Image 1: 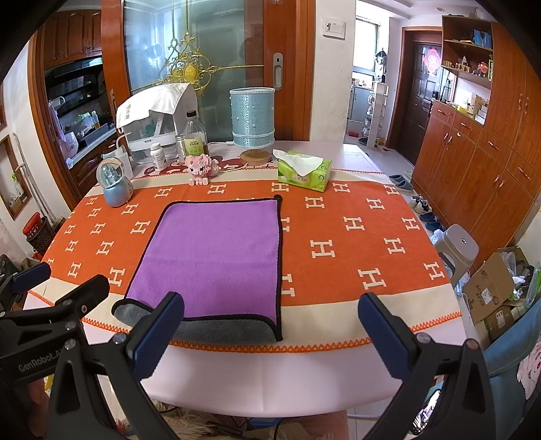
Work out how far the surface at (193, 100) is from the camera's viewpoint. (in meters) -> About 0.660 m.
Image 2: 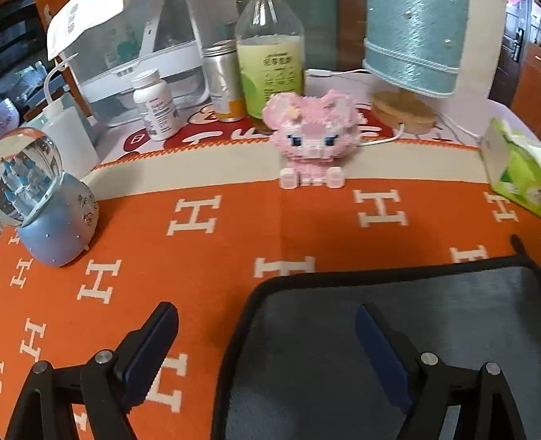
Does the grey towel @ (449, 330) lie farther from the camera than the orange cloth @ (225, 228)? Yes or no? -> No.
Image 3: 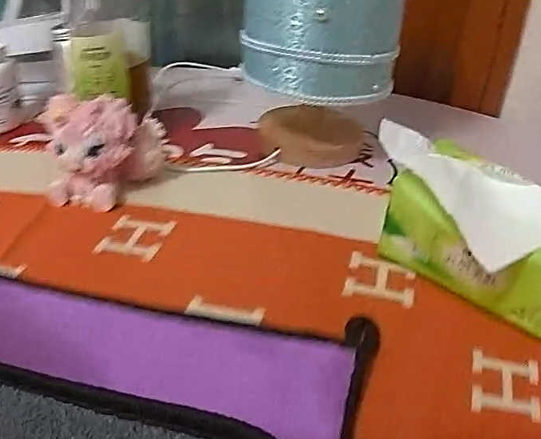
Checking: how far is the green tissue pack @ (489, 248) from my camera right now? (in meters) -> About 0.252 m.
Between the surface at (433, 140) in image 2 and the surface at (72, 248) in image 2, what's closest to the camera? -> The surface at (72, 248) in image 2.
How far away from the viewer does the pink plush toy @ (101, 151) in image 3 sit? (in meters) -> About 0.355 m.
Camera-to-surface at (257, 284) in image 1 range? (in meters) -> About 0.344 m.
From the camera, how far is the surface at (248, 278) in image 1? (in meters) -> About 0.352 m.
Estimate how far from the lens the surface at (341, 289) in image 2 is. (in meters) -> About 0.163 m.
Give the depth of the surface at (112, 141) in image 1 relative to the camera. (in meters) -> About 1.393 m.
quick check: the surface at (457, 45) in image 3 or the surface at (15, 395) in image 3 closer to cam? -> The surface at (15, 395) in image 3.
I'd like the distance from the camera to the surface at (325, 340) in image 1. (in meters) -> About 0.277 m.
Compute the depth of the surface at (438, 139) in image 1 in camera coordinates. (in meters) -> About 1.352 m.
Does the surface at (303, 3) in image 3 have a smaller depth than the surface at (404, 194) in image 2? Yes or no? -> No.
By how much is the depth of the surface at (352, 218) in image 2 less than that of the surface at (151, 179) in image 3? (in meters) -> 0.197 m.
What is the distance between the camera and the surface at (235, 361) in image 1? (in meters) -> About 0.256 m.
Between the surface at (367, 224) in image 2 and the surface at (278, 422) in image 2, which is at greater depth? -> The surface at (367, 224) in image 2.
